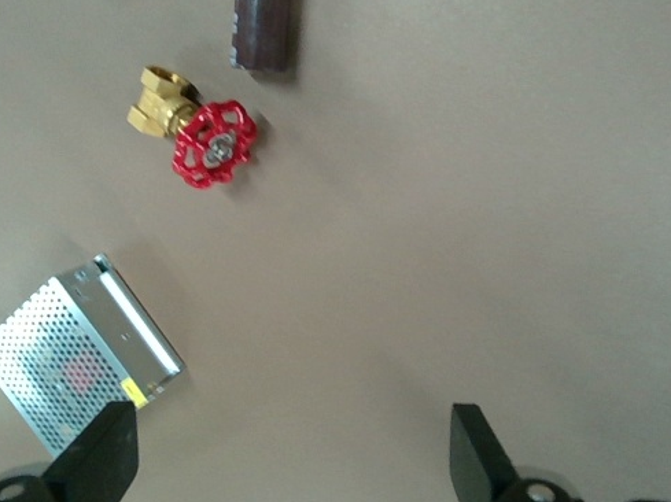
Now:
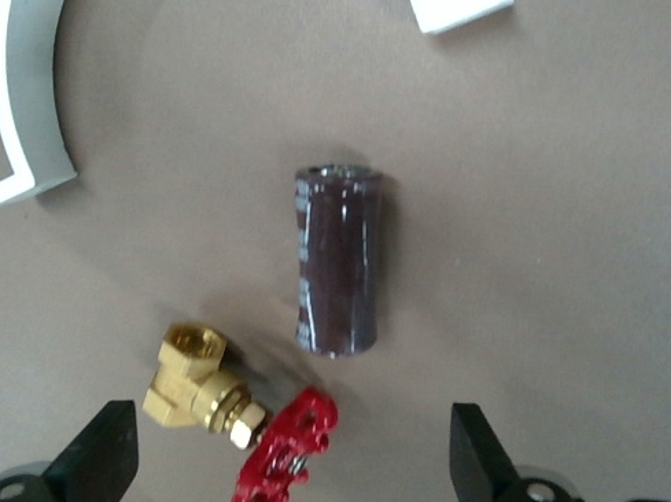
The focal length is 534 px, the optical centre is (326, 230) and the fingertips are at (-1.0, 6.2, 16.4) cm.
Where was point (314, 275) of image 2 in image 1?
[241, 8]
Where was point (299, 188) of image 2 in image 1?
out of view
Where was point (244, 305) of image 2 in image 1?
[204, 56]
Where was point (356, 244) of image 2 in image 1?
out of view
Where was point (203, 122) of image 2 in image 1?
out of view
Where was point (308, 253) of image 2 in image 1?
out of view
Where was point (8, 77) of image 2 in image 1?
out of view
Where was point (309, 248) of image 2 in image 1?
out of view
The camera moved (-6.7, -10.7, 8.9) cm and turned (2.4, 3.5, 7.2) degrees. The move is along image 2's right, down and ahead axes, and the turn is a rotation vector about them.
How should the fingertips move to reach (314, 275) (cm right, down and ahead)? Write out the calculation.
Match in image 1: (241, 8)
Lens distortion: small
Corrected for the turn = (241, 8) rotated by (-2.4, -3.5, -7.2) degrees = (183, 45)
Parallax in y = 45 - 275 = -230 px
Pixels from centre = 45 - 230 = -185 px
Depth = (focal length * move down - pixels from centre * move ahead) / parallax = (534 * (-10.7) - (-185) * 8.9) / (-230) = (-5713.8 - (-1646.5)) / (-230) = -4067.3 / (-230) = 17.7 cm
Right of the camera = (x - centre x) * depth / focal length = (314 - 326) * 17.7 / 534 = -0.4 cm
Down from the camera = (y - centre y) * depth / focal length = (275 - 230) * 17.7 / 534 = 1.5 cm
Offset = (right, down, depth) - fingertips = (-0.4, 1.5, 17.7) - (-1.0, 6.2, 16.4) = (0.6, -4.7, 1.3) cm
Would closing now pinch that exact spot? no
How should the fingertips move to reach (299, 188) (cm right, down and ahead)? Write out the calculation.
Match in image 1: out of view, so can't triangulate
Depth: about 17.2 cm
Right of the camera = (x - centre x) * depth / focal length = (299 - 326) * 17.2 / 534 = -0.9 cm
Down from the camera = (y - centre y) * depth / focal length = (188 - 230) * 17.2 / 534 = -1.4 cm
Offset = (right, down, depth) - fingertips = (-0.9, -1.4, 17.2) - (-1.0, 6.2, 16.4) = (0.1, -7.6, 0.8) cm
Would closing now pinch that exact spot? no
